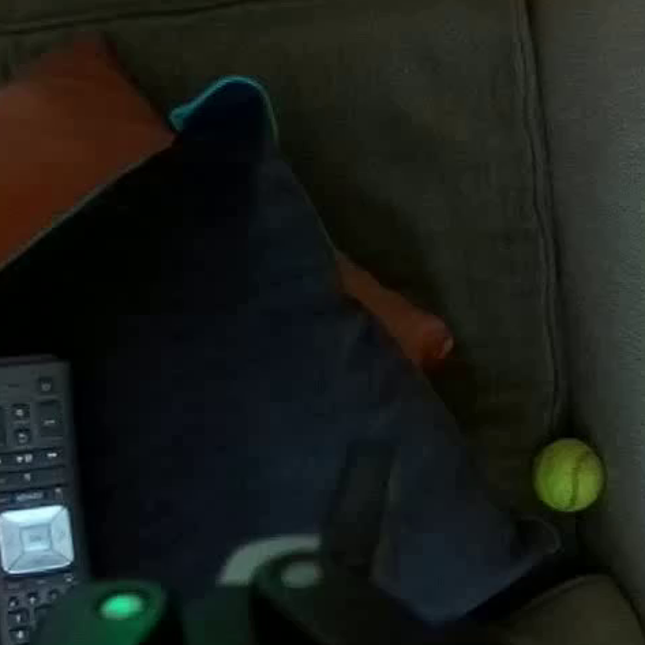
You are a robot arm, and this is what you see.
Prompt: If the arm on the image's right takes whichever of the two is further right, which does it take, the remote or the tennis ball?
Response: the tennis ball

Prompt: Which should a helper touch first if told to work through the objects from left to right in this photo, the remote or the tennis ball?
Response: the remote

